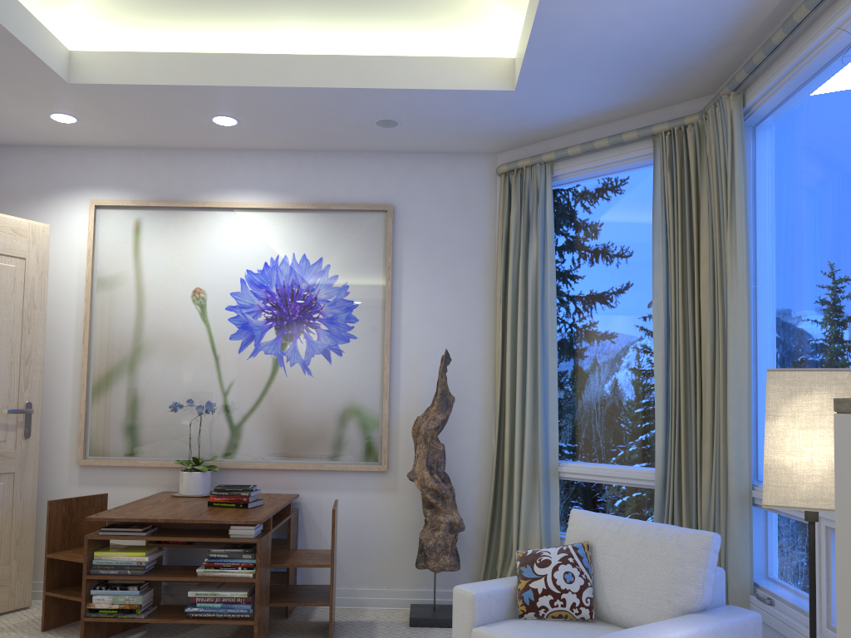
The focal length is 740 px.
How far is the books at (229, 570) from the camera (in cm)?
318.6
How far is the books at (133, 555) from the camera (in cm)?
318.7
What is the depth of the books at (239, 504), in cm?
351.3
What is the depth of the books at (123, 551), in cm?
318.1
